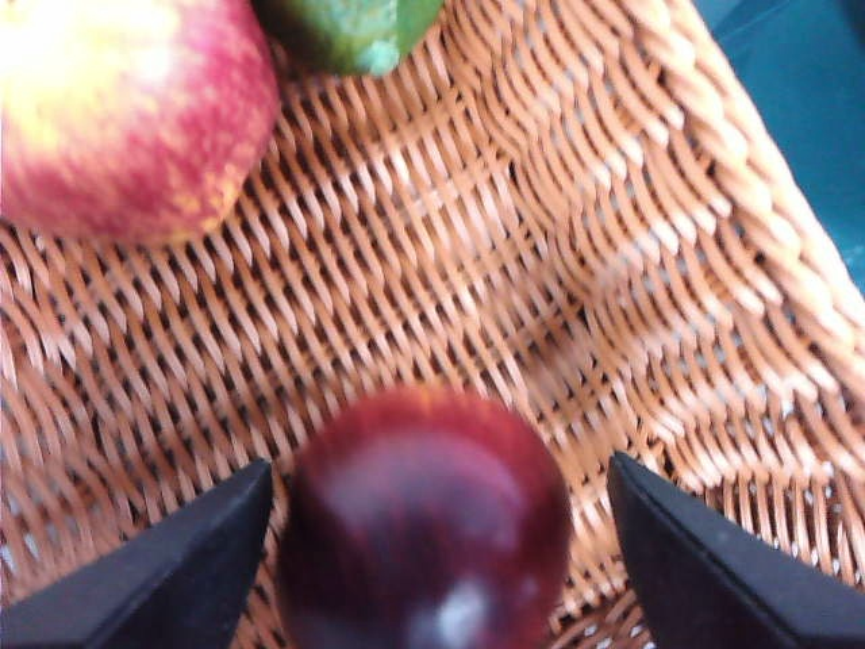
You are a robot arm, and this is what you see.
[request] If the camera rolled a half turn around its lens axis, which side of the image would the apple be on, right or left?
[reply] Right
[request] Pushing the apple from its left side in the image, would it travel toward the middle or the edge of the photo?
[reply] The middle
